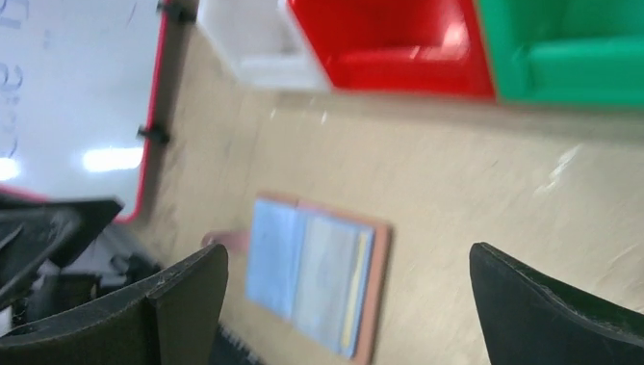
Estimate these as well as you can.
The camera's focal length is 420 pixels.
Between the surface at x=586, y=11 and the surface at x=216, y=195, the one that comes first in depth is the surface at x=586, y=11.
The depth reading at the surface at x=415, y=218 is 266 mm.
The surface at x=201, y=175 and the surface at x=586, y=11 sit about 402 mm from each other.
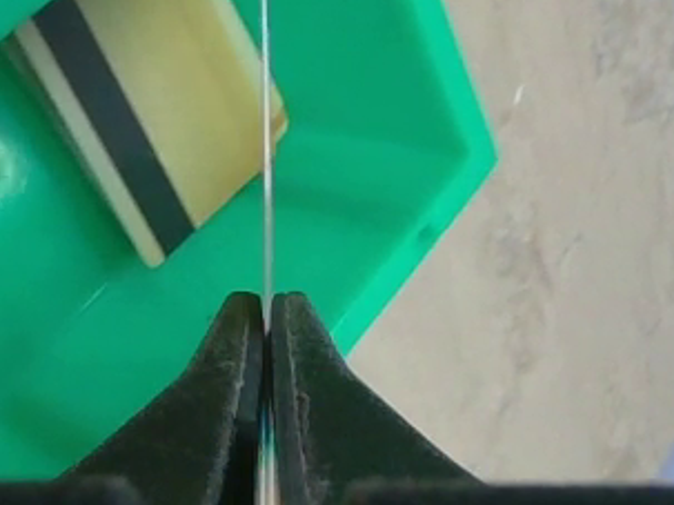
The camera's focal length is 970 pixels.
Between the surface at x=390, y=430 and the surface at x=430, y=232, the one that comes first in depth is the surface at x=390, y=430.
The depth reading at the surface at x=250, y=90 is 267 mm.
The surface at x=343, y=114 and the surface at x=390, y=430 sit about 181 mm from each other.
